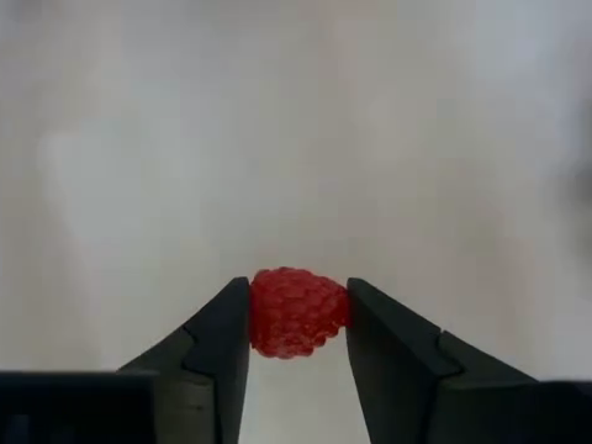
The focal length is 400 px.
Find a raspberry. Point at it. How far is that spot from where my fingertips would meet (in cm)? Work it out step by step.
Where the fingertips would meet: pixel (299, 296), depth ≈ 11.0 cm
Raspberry: pixel (299, 300), depth ≈ 9.5 cm
Ahead = object depth - fingertip depth = 9.5 - 11.0 = -1.5 cm
Right of the fingertips ≈ -0.1 cm
Down from the fingertips ≈ -0.2 cm
Straight-line distance = √(ahead² + right² + down²) = √((-1.5)² + (-0.1)² + (-0.2)²) = 1.5 cm
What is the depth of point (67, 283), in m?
0.17
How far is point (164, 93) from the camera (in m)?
0.17
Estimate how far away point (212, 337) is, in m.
0.07
